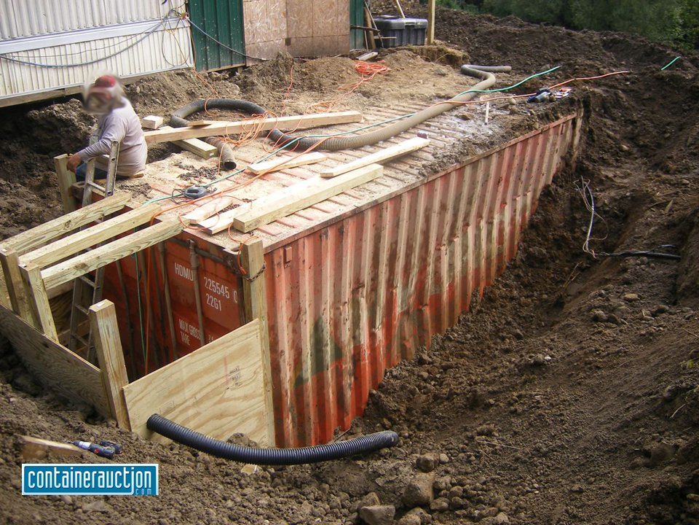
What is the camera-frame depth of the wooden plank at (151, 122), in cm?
821.1
